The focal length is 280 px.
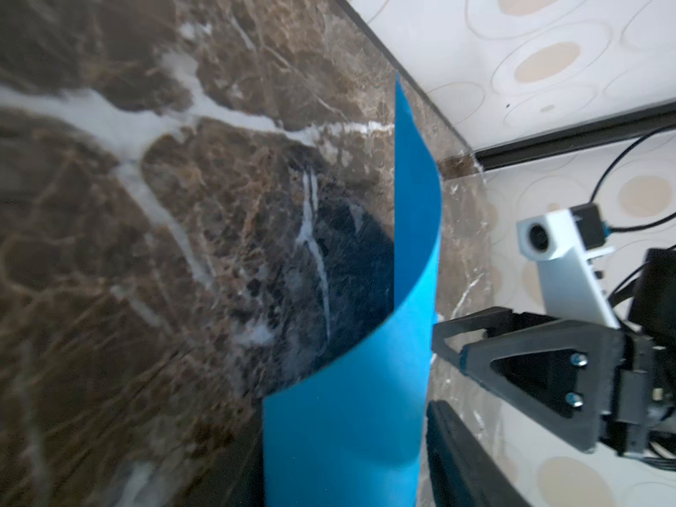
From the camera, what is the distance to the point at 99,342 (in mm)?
67

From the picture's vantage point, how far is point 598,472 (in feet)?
1.416

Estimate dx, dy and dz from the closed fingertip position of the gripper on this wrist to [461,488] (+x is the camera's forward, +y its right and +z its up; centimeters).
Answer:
(-2.9, 2.4, -0.2)

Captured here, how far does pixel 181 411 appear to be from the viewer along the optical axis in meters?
0.080

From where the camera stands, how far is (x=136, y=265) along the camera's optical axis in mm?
74

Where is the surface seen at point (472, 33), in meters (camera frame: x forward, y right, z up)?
(0.241, 0.118, 0.180)

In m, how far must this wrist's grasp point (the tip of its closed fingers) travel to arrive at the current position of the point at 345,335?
0.046

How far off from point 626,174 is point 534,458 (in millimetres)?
467

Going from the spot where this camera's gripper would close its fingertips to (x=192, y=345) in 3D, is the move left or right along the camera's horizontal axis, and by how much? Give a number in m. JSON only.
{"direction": "left", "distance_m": 0.047}

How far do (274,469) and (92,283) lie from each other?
65mm

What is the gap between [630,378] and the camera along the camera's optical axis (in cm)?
13.8

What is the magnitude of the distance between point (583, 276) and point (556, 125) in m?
0.379

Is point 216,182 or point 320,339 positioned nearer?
point 216,182

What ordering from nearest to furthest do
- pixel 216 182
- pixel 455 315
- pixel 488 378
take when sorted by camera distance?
1. pixel 216 182
2. pixel 488 378
3. pixel 455 315

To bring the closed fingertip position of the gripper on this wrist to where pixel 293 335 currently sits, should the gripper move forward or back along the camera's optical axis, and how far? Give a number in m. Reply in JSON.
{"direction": "forward", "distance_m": 0.018}

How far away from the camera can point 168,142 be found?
0.082 m

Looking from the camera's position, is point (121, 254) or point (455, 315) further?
point (455, 315)

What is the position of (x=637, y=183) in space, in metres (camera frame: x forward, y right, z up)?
(0.399, 0.449, 0.099)

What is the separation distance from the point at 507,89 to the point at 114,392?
0.415m

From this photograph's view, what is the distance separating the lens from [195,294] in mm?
85

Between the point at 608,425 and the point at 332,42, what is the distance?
23.5 centimetres

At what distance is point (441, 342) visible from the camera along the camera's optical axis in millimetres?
202

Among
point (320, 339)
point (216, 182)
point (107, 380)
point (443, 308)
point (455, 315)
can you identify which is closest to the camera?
point (107, 380)

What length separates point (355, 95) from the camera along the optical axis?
0.161 metres

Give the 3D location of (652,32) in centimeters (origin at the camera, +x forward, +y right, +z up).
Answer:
(24.6, 29.2, 19.2)

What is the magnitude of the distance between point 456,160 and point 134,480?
1.157 feet

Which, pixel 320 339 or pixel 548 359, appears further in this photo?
pixel 548 359
